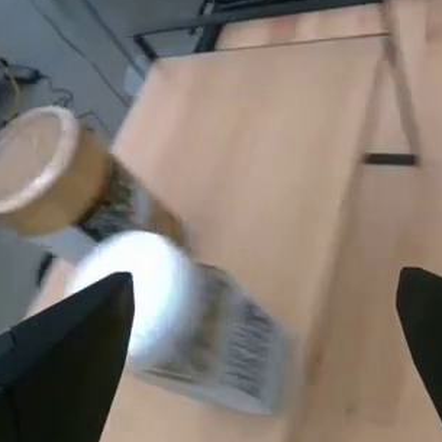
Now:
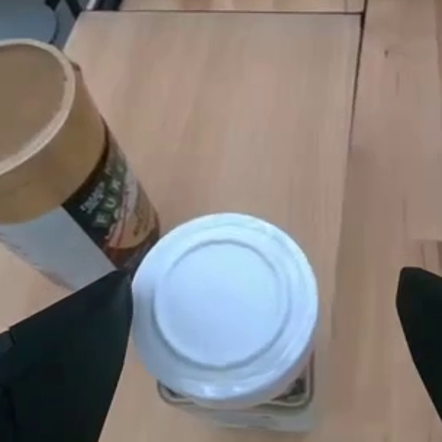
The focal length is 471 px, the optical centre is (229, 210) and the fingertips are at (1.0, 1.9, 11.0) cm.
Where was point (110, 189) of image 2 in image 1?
[115, 211]
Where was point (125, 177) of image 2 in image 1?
[129, 201]
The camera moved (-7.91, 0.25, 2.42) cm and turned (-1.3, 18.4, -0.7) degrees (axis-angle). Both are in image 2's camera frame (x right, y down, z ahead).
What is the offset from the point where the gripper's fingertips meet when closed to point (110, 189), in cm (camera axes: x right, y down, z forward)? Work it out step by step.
In image 1: (115, 211)
Lens distortion: small
Corrected for the turn = (115, 211) rotated by (1.3, -18.4, 0.7) degrees = (-65, 197)
Parallax in x = -65 - 110 = -175 px
Pixels from centre = -65 - 229 = -294 px
Depth = (focal length · move right - pixels from centre · move ahead) / parallax = (471 · (-7.91) - (-294) · 2.42) / (-175) = (-3725.61 - (-711.48)) / (-175) = -3014.13 / (-175) = 17.2 cm
Right of the camera = (x - centre x) · depth / focal length = (110 - 229) · 17.2 / 471 = -4.3 cm
Down from the camera = (y - centre y) · depth / focal length = (189 - 210) · 17.2 / 471 = -0.8 cm
Offset = (right, down, depth) - fingertips = (-4.3, -0.8, 17.2) - (1.0, 1.9, 11.0) = (-5.3, -2.7, 6.2) cm
Between the fingers? no
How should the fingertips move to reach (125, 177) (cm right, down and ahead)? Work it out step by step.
In image 1: (129, 201)
Lens distortion: small
Corrected for the turn = (129, 201) rotated by (1.3, -18.4, 0.7) degrees = (-47, 186)
Parallax in x = -47 - 125 = -172 px
Pixels from centre = -47 - 229 = -276 px
Depth = (focal length · move right - pixels from centre · move ahead) / parallax = (471 · (-7.91) - (-276) · 2.42) / (-172) = (-3725.61 - (-667.92)) / (-172) = -3057.69 / (-172) = 17.8 cm
Right of the camera = (x - centre x) · depth / focal length = (125 - 229) · 17.8 / 471 = -3.9 cm
Down from the camera = (y - centre y) · depth / focal length = (177 - 210) · 17.8 / 471 = -1.2 cm
Offset = (right, down, depth) - fingertips = (-3.9, -1.2, 17.8) - (1.0, 1.9, 11.0) = (-4.9, -3.1, 6.8) cm
Between the fingers? no
